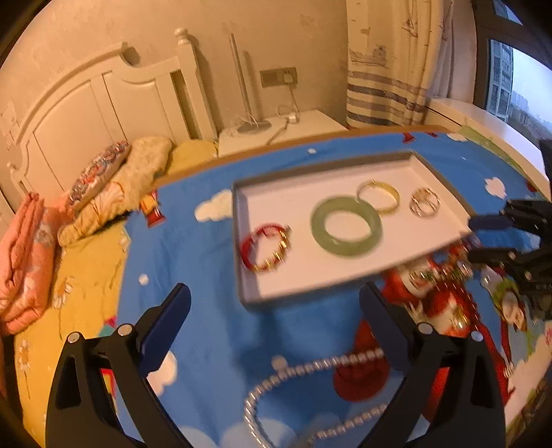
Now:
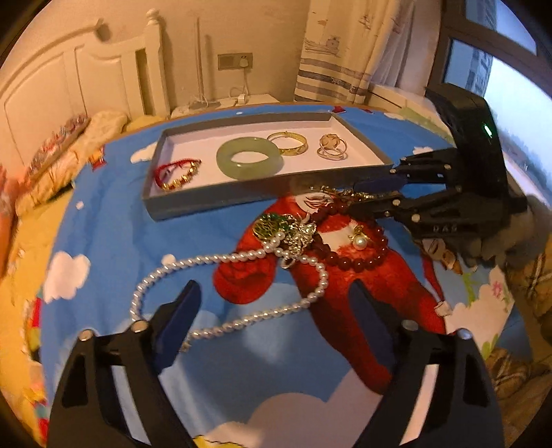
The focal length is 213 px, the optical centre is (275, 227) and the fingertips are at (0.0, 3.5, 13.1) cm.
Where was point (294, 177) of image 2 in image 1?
[402, 261]
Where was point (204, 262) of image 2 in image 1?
[323, 369]
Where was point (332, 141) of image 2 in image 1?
[425, 195]
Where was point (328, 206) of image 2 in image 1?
[433, 285]
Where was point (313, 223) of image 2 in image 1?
[422, 310]
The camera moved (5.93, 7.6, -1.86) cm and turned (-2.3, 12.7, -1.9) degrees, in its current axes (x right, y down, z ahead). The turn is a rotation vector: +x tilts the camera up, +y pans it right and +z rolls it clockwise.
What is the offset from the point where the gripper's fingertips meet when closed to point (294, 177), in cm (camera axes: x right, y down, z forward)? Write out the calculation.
Same point in image 1: (402, 261)
Lens distortion: too large to triangulate
Estimated depth ≈ 20.5 cm
Right of the camera = (x - centre x) × depth / focal length = (294 - 275) × 20.5 / 213 = 1.8 cm
Down from the camera = (y - centre y) × depth / focal length = (177 - 227) × 20.5 / 213 = -4.8 cm
From the fingertips = (right, down, depth) - fingertips = (1.8, -4.8, 20.5) - (0.0, 3.5, 13.1) = (1.8, -8.3, 7.4) cm
Between the fingers? no
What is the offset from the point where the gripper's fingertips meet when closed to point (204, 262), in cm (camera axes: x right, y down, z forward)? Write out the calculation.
Same point in image 1: (323, 369)
Lens distortion: too large to triangulate
Estimated depth ≈ 16.7 cm
Right of the camera ≈ -5.9 cm
Down from the camera ≈ 2.9 cm
From the fingertips = (right, down, depth) - fingertips = (-5.9, 2.9, 16.7) - (0.0, 3.5, 13.1) = (-5.9, -0.6, 3.6) cm
Between the fingers? no
